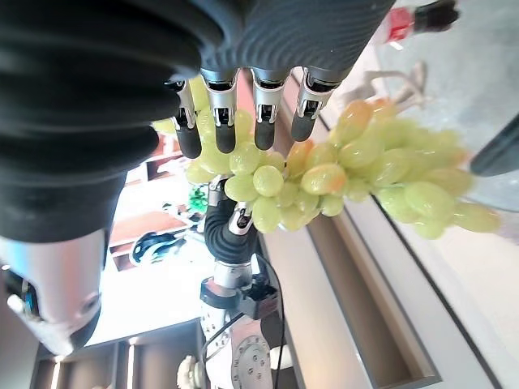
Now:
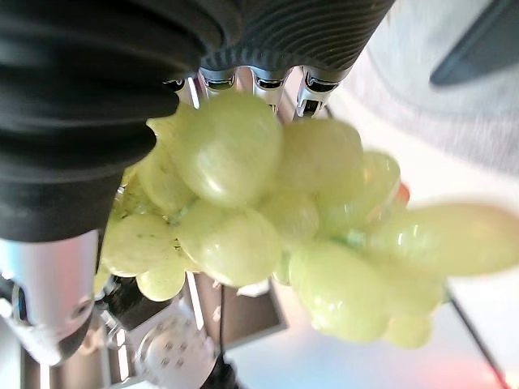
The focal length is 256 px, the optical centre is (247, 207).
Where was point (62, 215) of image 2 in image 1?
on the gripper
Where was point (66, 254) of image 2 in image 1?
on the gripper
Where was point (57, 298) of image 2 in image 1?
on the gripper
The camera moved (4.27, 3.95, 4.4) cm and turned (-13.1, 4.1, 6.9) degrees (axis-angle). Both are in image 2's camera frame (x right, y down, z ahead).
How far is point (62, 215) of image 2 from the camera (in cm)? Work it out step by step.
In image 1: it moves with the camera, so can't triangulate
Depth: about 5.3 cm
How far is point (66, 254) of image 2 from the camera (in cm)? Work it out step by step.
In image 1: it moves with the camera, so can't triangulate
Depth: about 6.0 cm
